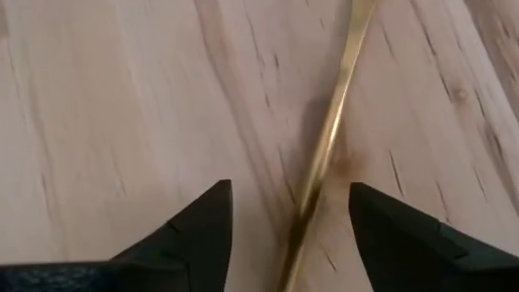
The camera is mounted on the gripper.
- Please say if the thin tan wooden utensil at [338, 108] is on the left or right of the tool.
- right
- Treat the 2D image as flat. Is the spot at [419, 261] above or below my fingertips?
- below
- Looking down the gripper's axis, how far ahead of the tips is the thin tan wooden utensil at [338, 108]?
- 2 centimetres
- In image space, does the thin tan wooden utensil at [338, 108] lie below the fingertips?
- no
